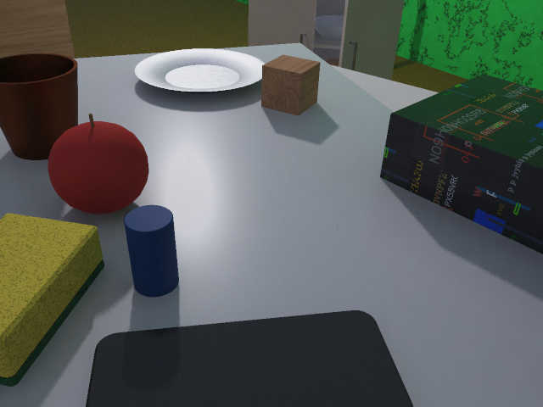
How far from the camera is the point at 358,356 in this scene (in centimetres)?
27.2

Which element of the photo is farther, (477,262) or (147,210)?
(477,262)

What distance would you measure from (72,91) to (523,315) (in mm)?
394

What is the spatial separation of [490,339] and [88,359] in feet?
0.750

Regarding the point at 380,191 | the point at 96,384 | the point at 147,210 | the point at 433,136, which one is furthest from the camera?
the point at 380,191

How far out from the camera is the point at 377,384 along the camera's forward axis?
0.845 ft

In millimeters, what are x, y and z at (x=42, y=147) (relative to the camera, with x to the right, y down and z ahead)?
(-203, -50, 451)

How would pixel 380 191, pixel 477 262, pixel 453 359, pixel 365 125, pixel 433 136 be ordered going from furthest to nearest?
pixel 365 125
pixel 380 191
pixel 433 136
pixel 477 262
pixel 453 359

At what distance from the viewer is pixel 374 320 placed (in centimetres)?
29.5

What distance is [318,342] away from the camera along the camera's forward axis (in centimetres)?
28.0

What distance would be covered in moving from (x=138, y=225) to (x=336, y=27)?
71.49 inches

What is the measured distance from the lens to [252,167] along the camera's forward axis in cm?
46.0

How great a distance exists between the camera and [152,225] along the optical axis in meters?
0.294

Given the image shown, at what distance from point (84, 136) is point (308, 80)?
0.277 m

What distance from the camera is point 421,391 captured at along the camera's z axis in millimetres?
265

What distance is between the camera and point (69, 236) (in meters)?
0.311

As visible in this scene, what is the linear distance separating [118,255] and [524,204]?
288mm

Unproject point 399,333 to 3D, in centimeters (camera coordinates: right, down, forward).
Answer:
(7.5, 7.6, 29.8)

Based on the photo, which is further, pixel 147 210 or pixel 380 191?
pixel 380 191

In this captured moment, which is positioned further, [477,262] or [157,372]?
[477,262]

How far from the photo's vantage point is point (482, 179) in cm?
37.8

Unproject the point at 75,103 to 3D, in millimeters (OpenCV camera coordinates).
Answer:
(-177, -90, 460)

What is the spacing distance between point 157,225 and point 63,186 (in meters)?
0.105
